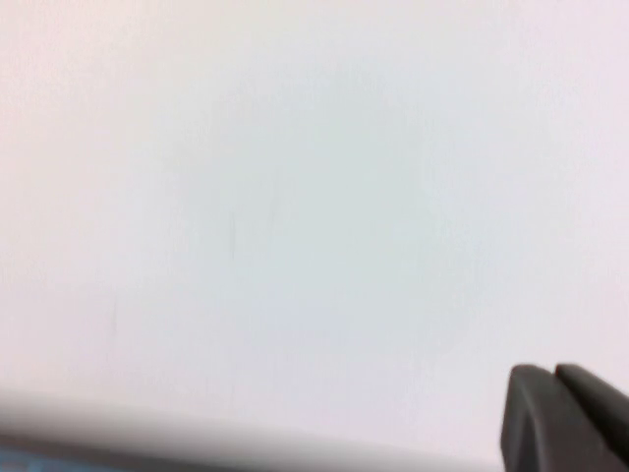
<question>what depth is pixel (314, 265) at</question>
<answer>0.480 meters</answer>
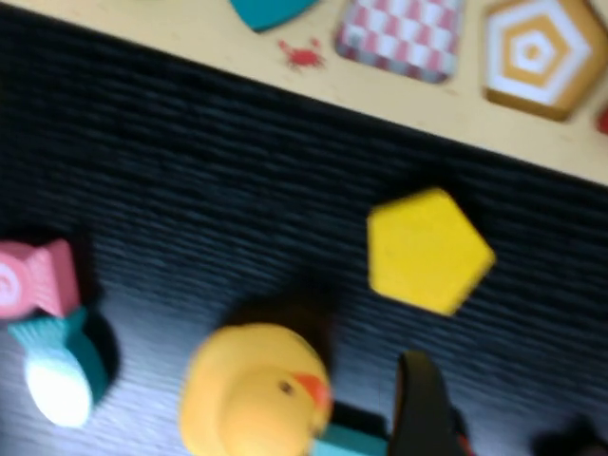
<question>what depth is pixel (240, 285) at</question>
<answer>0.193 meters</answer>
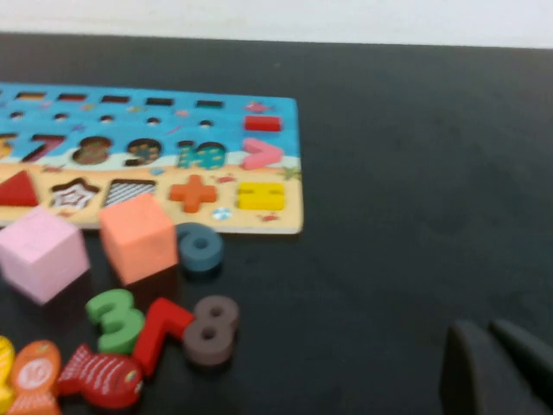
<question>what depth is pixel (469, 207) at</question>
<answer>0.346 meters</answer>
